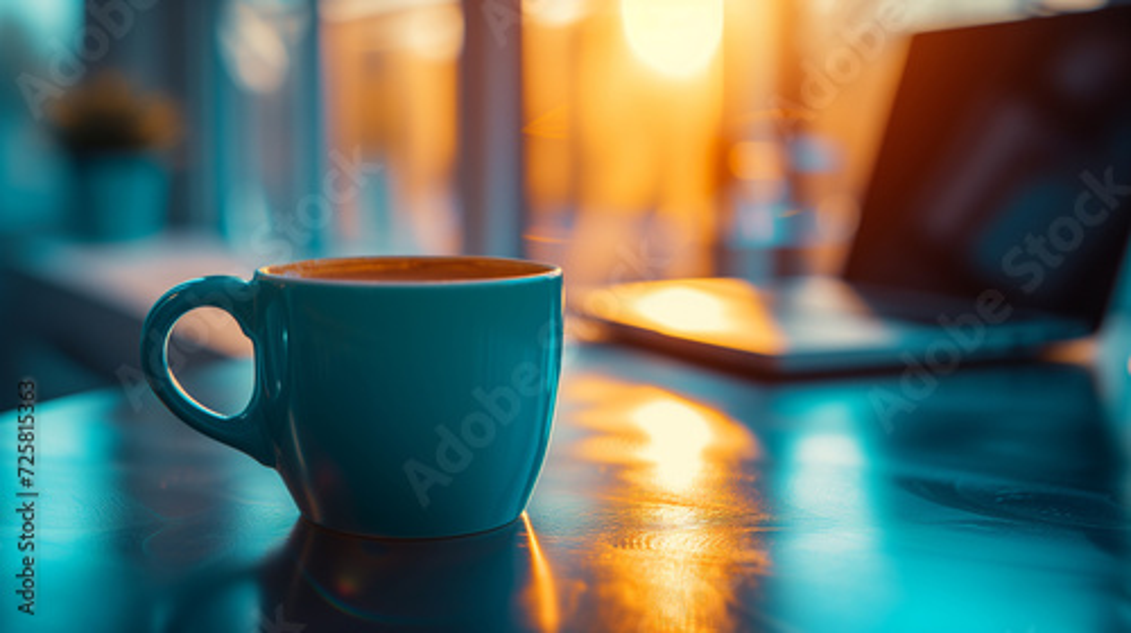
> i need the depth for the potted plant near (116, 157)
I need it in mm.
2076 mm.
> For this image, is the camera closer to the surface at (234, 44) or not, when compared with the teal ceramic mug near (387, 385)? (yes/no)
No.
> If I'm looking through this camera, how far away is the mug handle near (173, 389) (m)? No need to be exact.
Somewhere near 0.42 m.
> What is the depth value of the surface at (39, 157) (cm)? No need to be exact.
Roughly 236 cm.
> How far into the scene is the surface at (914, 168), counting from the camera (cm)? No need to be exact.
83 cm or so.
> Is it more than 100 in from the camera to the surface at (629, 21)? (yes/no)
No.
